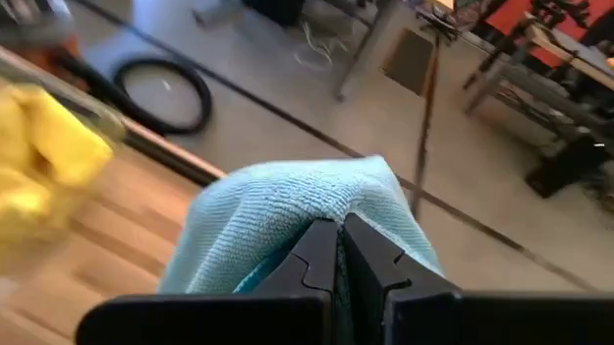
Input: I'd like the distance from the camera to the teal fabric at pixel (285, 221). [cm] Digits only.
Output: 10.0
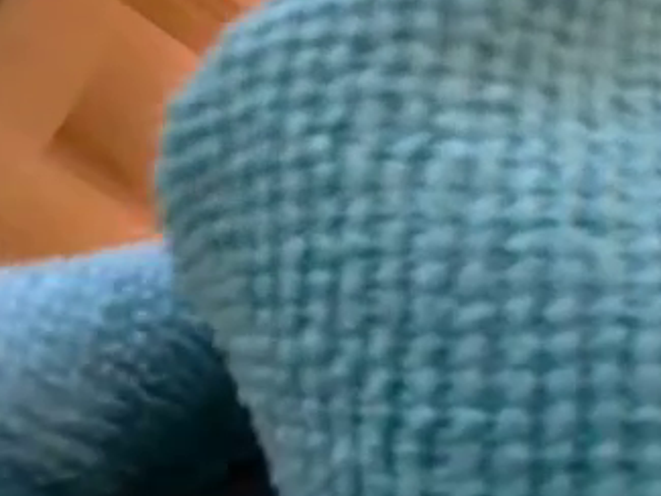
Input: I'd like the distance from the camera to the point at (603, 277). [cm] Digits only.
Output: 4.5
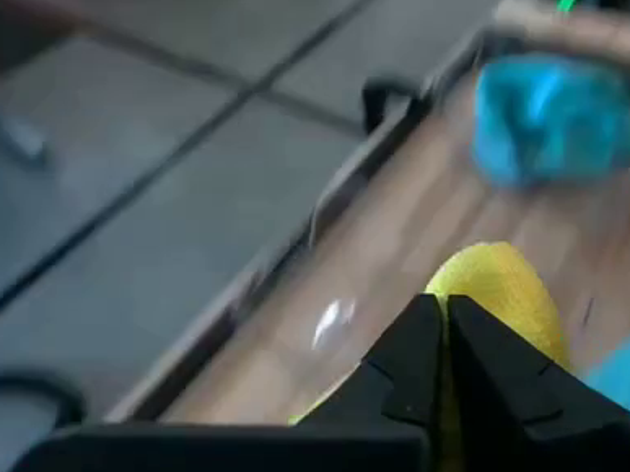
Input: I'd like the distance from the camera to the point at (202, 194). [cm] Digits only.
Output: 202.3
